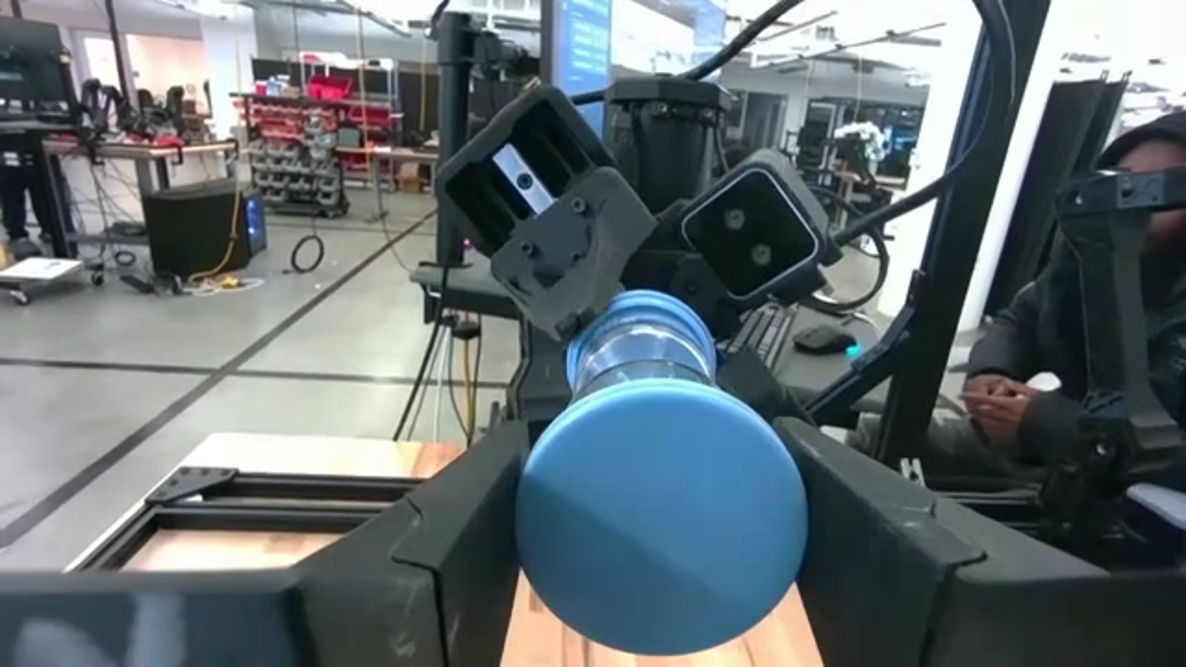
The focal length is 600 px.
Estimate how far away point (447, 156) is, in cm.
95.7
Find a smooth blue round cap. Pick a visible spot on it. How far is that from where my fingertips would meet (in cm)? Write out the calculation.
Where the fingertips would meet: at (654, 443), depth ≈ 11.0 cm
Smooth blue round cap: at (660, 512), depth ≈ 8.3 cm
Forward = object depth - fingertip depth = 8.3 - 11.0 = -2.7 cm
Right of the fingertips ≈ -0.1 cm
Down from the fingertips ≈ 0.5 cm
Total distance = √(forward² + right² + down²) = √((-2.7)² + (-0.1)² + 0.5²) = 2.7 cm
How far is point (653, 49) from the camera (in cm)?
98.6
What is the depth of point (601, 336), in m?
0.14
